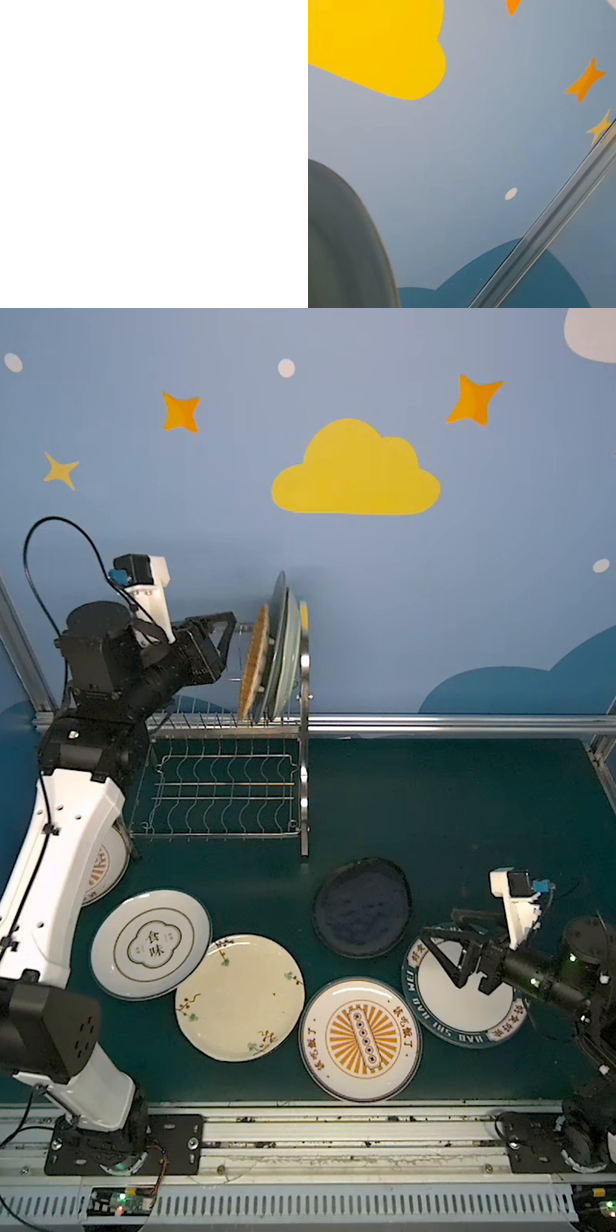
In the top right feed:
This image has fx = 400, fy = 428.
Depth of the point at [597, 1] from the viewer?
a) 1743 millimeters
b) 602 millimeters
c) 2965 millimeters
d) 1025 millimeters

b)

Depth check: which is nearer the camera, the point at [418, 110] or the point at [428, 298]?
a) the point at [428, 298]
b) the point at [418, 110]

b)

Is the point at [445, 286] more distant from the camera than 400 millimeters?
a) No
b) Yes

b)

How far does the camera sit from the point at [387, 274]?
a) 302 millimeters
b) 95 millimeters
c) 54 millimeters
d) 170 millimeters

d)

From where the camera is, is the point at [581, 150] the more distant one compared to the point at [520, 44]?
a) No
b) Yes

b)

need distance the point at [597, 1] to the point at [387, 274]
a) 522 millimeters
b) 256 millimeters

a)

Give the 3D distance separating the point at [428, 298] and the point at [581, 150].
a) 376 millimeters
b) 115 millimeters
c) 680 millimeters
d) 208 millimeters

a)

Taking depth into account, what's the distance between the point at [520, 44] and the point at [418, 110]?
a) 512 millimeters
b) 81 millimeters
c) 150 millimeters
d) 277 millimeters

c)

